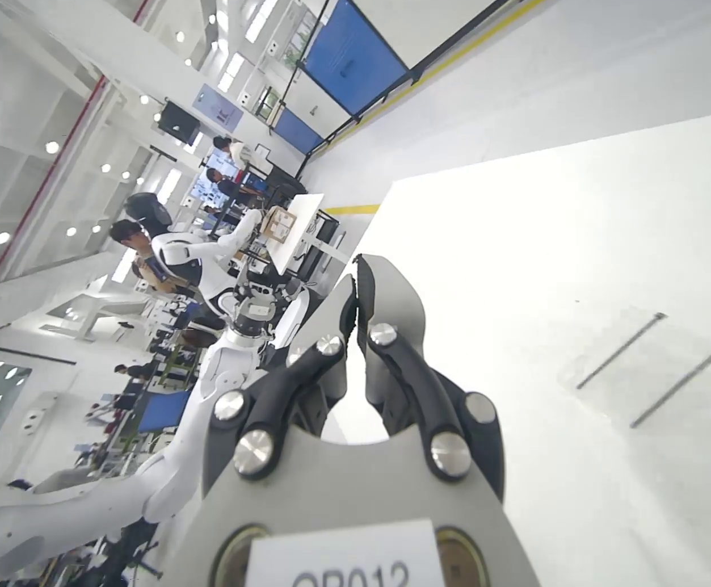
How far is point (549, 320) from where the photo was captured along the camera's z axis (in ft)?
0.96

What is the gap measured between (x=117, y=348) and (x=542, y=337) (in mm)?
6694

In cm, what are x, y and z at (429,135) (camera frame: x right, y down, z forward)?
(56.9, -119.9, 183.9)

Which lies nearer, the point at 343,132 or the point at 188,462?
the point at 188,462

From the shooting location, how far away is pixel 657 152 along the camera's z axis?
26.3cm

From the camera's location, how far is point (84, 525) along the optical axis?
1.491ft

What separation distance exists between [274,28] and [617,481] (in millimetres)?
6640

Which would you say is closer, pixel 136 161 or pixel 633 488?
pixel 633 488

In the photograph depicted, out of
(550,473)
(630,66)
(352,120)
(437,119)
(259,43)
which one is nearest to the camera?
(550,473)

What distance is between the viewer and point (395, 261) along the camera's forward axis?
56.7 cm

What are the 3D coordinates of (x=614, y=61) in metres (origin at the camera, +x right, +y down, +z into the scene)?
(1.058, -0.950, 0.951)

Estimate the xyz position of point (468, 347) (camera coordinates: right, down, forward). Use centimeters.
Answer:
(16.2, 7.3, 36.0)

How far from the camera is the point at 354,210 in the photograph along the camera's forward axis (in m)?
2.42

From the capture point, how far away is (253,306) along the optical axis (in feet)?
1.75

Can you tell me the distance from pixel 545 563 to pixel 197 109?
5751 millimetres

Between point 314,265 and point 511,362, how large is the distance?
2507mm

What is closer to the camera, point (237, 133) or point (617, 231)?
point (617, 231)

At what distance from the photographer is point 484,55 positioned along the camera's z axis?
163.6cm

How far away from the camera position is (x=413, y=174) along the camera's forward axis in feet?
5.97

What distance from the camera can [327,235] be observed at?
2575 mm

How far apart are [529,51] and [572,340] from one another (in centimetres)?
191.3

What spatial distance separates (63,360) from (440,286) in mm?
6826

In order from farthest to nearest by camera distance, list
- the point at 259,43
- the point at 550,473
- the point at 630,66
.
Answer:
the point at 259,43 > the point at 630,66 > the point at 550,473
